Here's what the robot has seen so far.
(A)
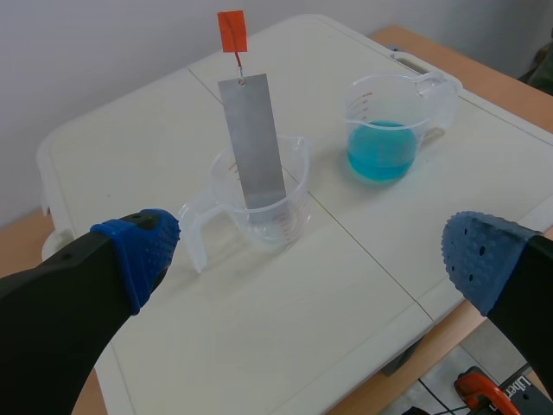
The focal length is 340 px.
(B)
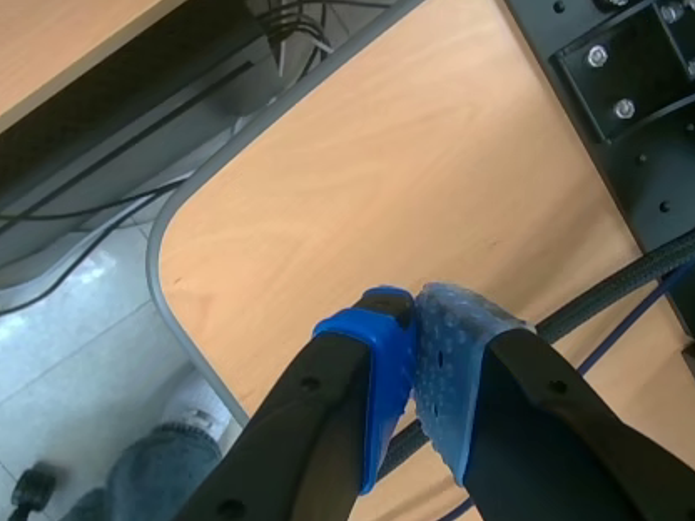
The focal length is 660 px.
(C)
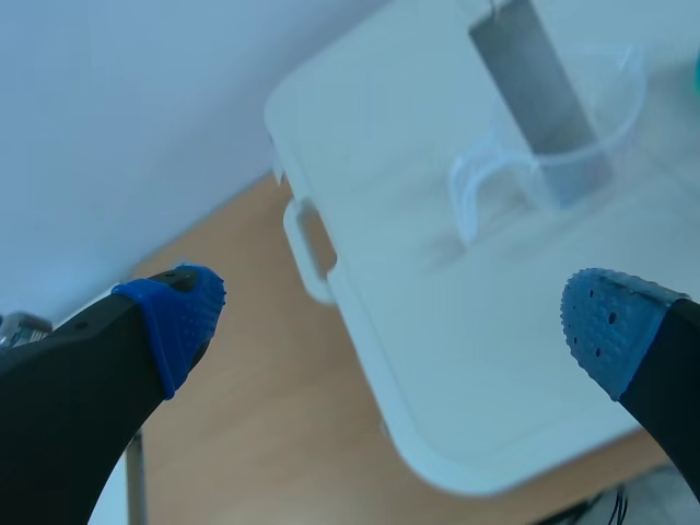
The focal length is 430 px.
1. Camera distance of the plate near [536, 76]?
30.4 cm
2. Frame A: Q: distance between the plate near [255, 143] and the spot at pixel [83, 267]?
27.1 cm
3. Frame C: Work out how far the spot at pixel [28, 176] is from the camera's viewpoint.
71.4 cm
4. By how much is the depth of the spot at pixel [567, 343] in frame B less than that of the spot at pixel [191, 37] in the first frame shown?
35.9 cm
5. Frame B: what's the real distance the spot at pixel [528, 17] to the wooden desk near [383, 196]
11.6 cm
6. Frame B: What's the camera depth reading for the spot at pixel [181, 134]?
64.3 cm
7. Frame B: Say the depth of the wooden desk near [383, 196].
35.1 cm
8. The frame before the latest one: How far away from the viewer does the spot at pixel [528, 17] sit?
33.5 cm
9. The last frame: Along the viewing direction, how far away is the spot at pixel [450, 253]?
36.4 cm
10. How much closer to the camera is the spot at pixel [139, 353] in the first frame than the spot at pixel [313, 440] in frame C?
26.4 cm
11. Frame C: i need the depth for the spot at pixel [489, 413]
29.5 cm
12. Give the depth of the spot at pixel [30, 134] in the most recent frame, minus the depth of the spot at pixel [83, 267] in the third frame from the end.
59.5 cm
